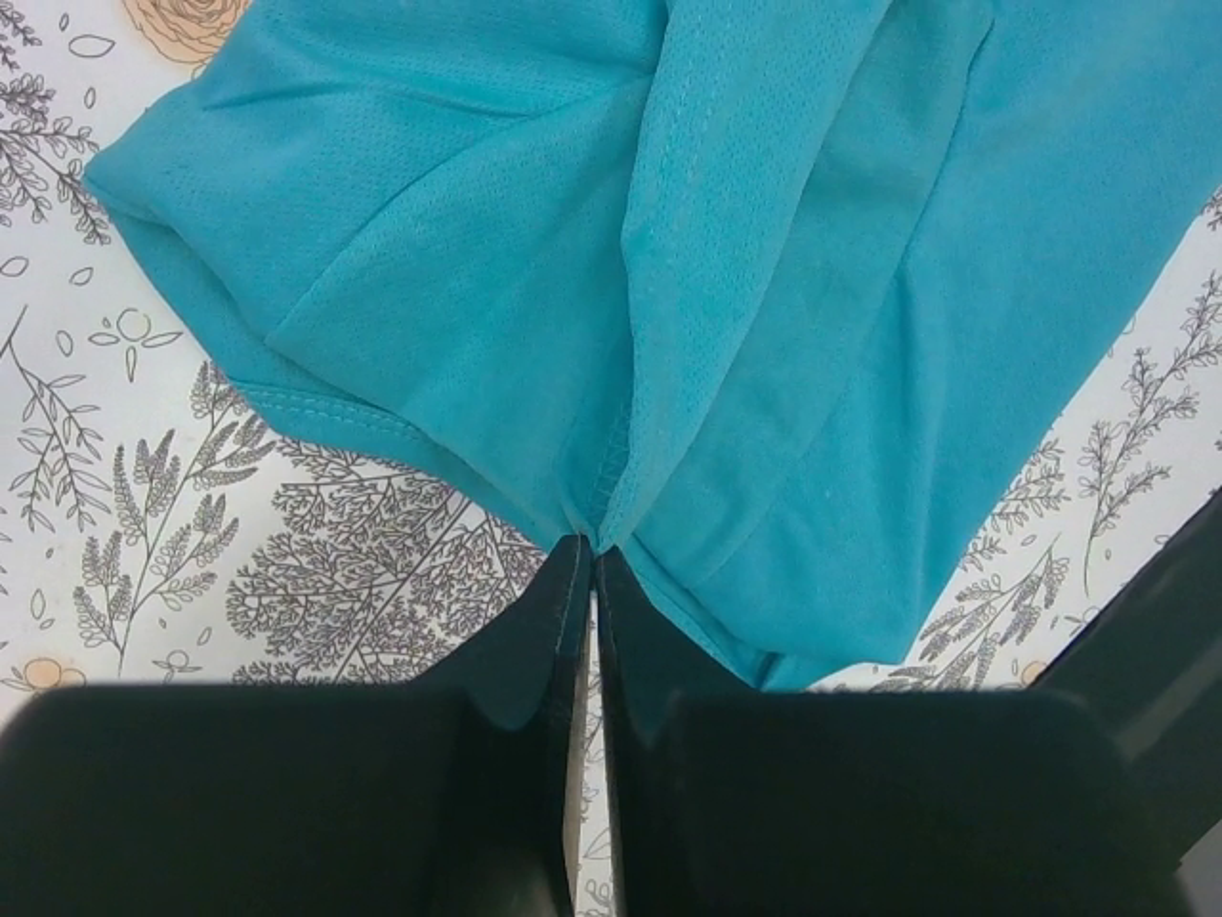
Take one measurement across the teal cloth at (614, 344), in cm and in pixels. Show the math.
Real size ≈ 25.6 cm
Opposite edges: (203, 344), (1108, 344)
Size in the image = 1108 - 203 = 905 px
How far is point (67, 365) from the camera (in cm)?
19.2
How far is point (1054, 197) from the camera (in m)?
0.212
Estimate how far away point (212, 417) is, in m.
0.202
